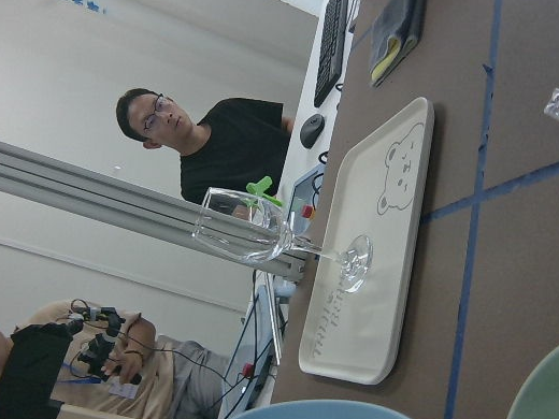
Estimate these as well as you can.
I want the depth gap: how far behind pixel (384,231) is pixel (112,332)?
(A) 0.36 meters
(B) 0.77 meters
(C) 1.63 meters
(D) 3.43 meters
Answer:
B
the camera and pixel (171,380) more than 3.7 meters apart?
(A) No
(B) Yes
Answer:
A
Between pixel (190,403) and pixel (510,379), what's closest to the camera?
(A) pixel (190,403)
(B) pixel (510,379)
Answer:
B
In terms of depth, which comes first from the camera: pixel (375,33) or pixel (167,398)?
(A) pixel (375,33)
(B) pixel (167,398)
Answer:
A
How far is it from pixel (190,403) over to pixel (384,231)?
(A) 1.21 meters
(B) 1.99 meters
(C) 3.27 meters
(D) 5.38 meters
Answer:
A
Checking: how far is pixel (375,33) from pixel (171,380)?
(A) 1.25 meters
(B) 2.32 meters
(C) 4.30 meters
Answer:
A
